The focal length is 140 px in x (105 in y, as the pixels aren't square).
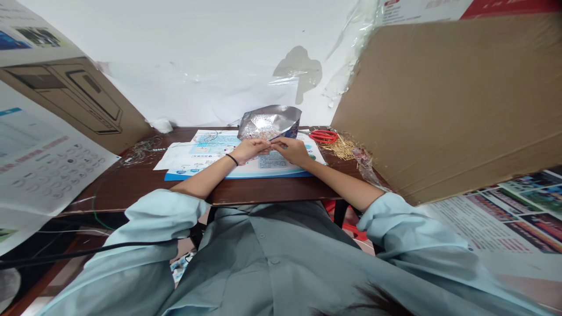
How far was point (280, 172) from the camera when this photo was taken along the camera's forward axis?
37.1 centimetres

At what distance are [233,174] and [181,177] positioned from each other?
0.418 ft

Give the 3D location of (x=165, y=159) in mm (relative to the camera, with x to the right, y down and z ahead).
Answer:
(-324, 2, 400)

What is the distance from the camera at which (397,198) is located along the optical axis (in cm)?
27.1

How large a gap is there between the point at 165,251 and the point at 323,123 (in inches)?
24.98

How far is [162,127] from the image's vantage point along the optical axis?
48.9 cm

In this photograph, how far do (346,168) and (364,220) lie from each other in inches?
7.02

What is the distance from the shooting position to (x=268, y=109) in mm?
496

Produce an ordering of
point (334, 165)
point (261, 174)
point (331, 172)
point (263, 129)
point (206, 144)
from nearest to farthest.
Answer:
point (331, 172) → point (261, 174) → point (334, 165) → point (206, 144) → point (263, 129)

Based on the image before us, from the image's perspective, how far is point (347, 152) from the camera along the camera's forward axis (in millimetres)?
451

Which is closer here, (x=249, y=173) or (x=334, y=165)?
(x=249, y=173)

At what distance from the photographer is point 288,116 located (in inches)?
20.24

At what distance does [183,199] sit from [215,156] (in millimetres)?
206

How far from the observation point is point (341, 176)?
315mm

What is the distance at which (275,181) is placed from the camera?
354 millimetres

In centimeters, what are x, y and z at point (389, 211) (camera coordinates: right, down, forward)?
(19.9, 12.6, 25.2)

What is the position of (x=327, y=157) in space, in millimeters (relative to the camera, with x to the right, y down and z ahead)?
(150, -4, 432)

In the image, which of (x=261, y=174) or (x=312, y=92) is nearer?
(x=261, y=174)

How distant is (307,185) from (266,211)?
0.170 metres

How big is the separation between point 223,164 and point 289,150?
0.162 m

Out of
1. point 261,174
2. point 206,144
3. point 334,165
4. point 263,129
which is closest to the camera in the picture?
point 261,174

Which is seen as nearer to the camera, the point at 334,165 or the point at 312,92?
the point at 334,165

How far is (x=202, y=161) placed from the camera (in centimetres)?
40.0
